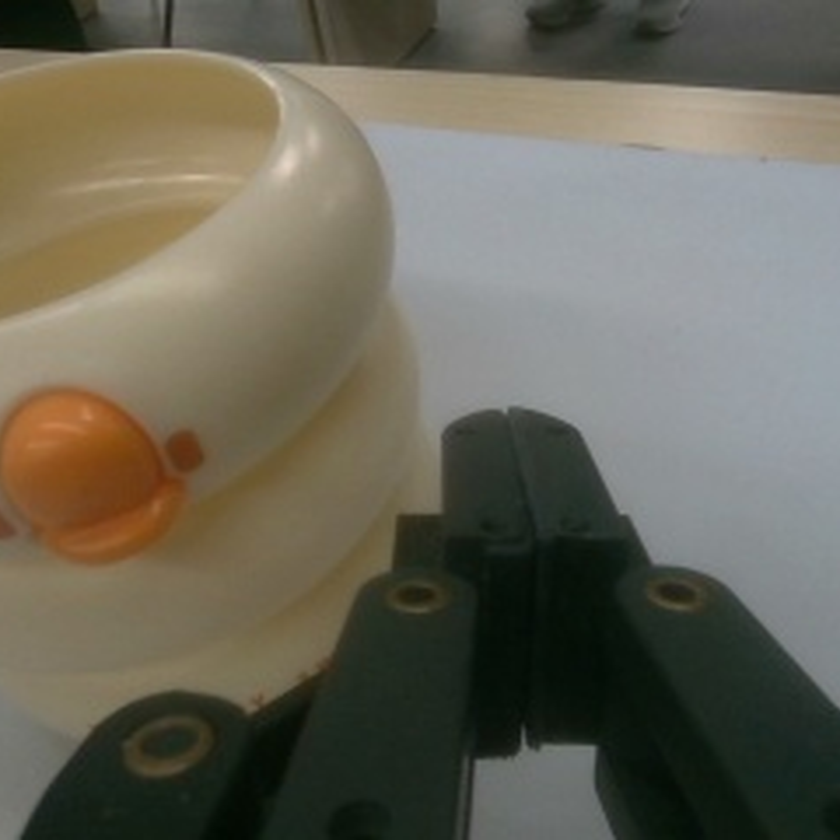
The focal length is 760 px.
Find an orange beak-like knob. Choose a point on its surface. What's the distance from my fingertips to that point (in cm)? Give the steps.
Where the fingertips would meet: pixel (496, 464), depth ≈ 11.2 cm
Orange beak-like knob: pixel (89, 488), depth ≈ 7.2 cm
Forward = object depth − fingertip depth = 7.2 − 11.2 = -4.0 cm
Right of the fingertips ≈ -4.2 cm
Down from the fingertips ≈ 0.0 cm
Straight-line distance = √(forward² + right² + down²) = √((-4.0)² + (-4.2)² + 0.0²) = 5.8 cm
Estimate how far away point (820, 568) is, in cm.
16.8
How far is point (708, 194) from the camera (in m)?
0.270
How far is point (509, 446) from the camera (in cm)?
9.9
